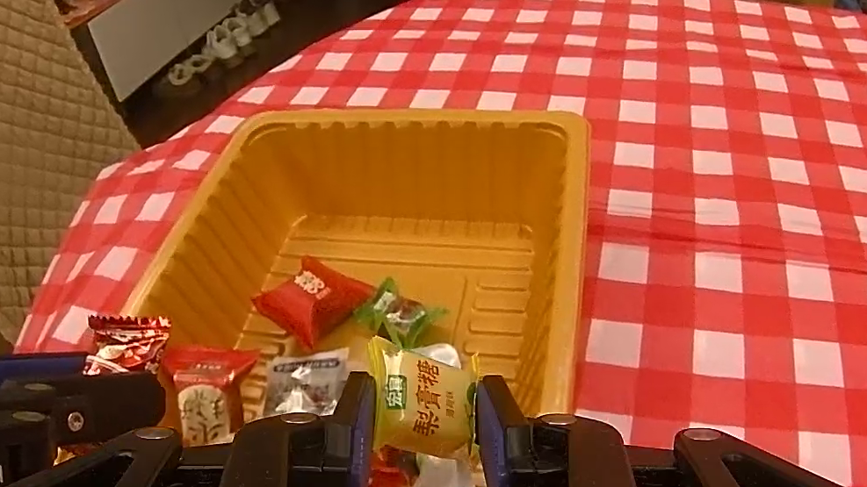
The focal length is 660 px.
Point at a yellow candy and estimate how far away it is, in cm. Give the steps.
Position in the image: (422, 399)
Opposite edges: (411, 450), (425, 356)
Size in pixels = √((425 − 411)² + (450 − 356)²) = 95 px
True size ≈ 2.1 cm
Depth = focal length × true size / size in pixels = 660 × 2.1 / 95 = 14.6 cm
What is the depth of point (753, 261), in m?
0.350
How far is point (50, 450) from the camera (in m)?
0.122
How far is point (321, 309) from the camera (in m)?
0.341
